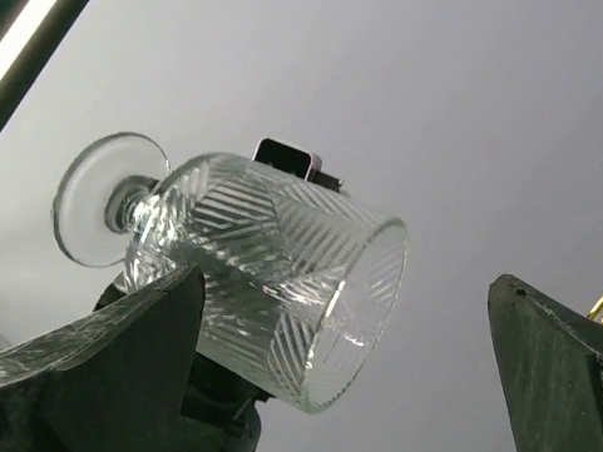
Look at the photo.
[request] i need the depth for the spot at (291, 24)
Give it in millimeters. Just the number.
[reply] 663
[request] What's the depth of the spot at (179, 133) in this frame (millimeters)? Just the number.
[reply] 701
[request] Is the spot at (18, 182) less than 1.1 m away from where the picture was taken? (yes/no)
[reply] Yes
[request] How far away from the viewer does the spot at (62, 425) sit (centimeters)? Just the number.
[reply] 8.3
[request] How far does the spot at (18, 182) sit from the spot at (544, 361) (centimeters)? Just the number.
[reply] 77.4
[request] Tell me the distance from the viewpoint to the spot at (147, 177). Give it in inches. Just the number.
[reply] 9.0
